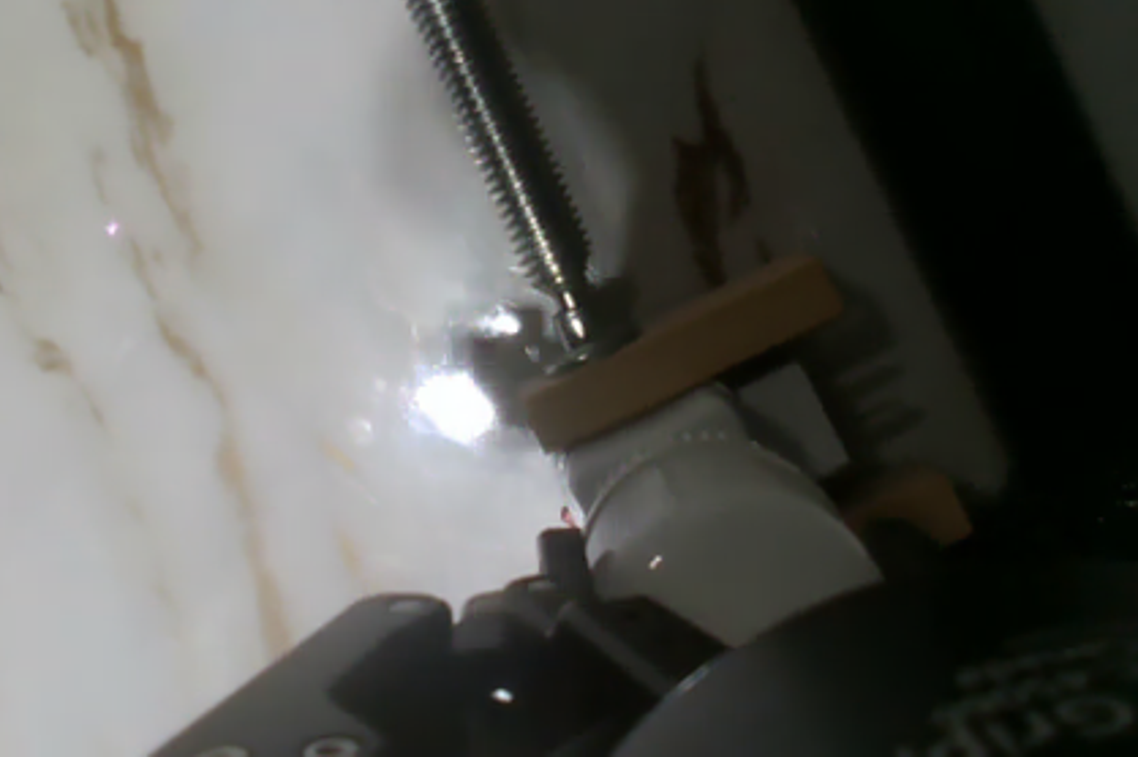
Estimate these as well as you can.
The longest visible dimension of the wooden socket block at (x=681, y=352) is 7 cm.
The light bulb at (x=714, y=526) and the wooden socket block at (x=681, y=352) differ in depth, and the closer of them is the light bulb.
